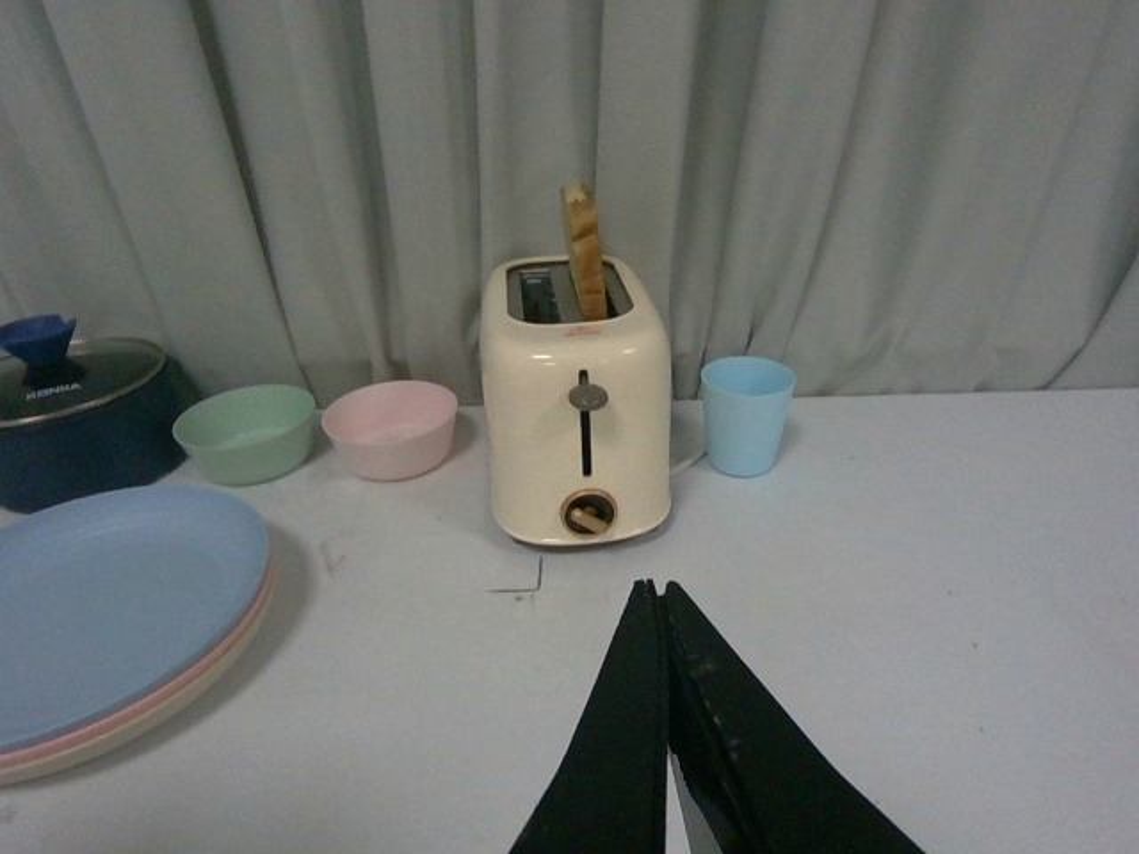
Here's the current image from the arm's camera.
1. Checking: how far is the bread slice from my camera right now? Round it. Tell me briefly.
Estimated at 49 centimeters.
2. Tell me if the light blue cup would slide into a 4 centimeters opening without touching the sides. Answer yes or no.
no
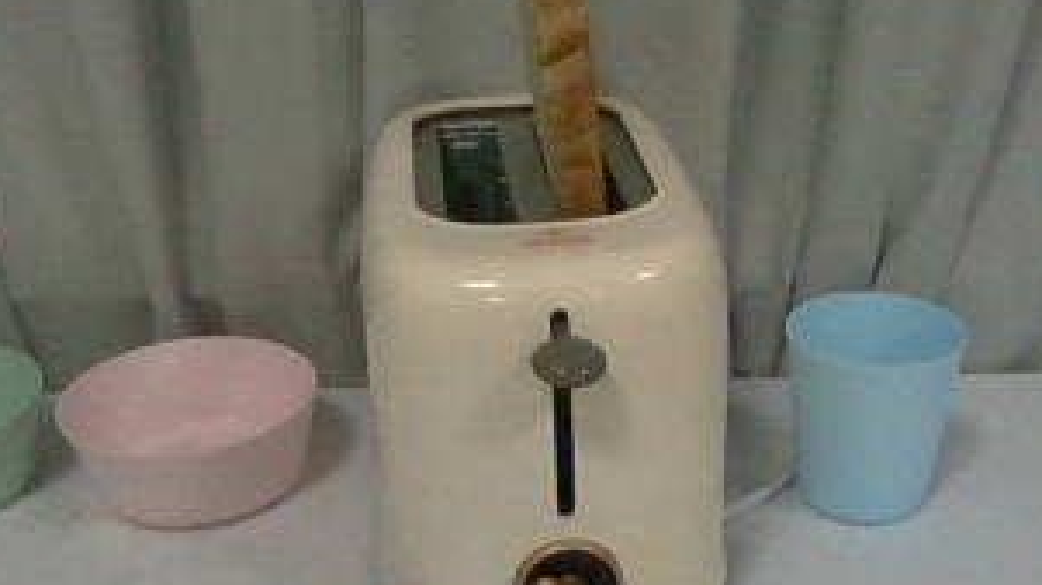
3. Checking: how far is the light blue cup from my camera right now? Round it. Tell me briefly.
Estimated at 59 centimeters.
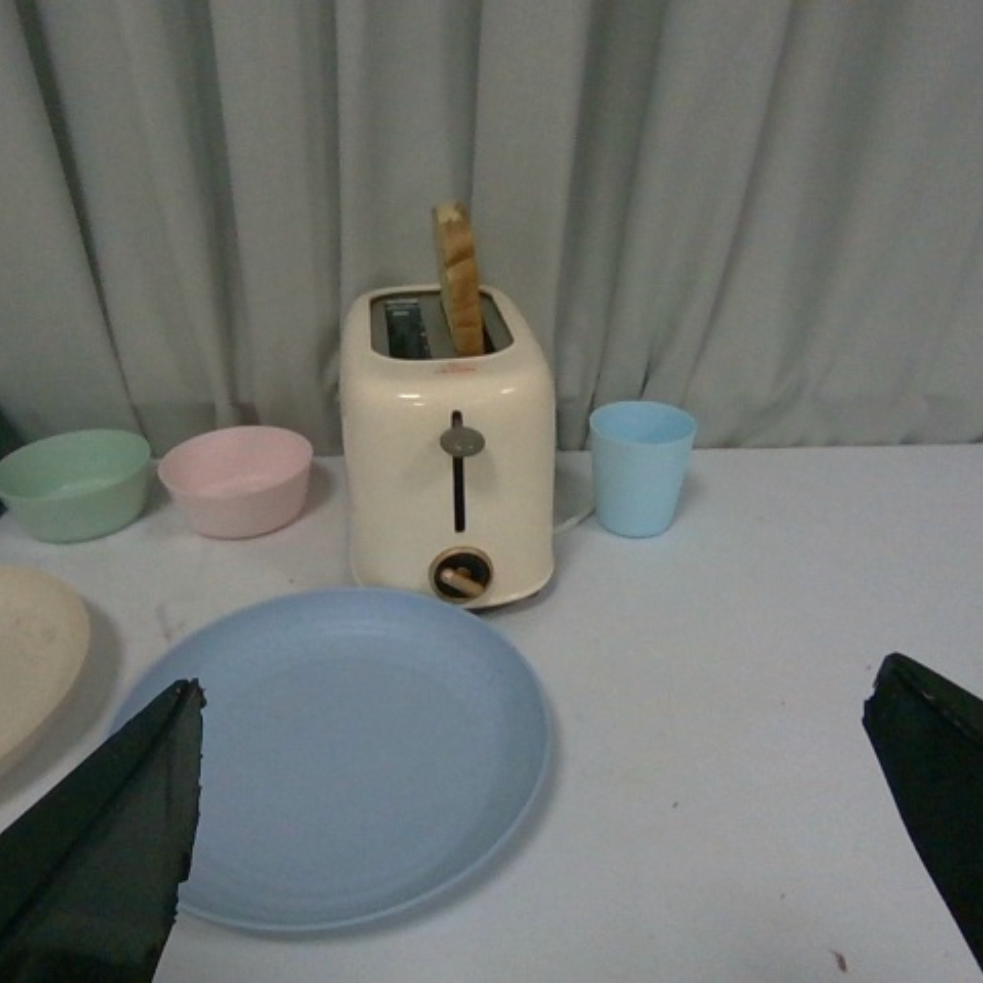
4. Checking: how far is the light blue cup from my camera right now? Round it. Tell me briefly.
Estimated at 57 centimeters.
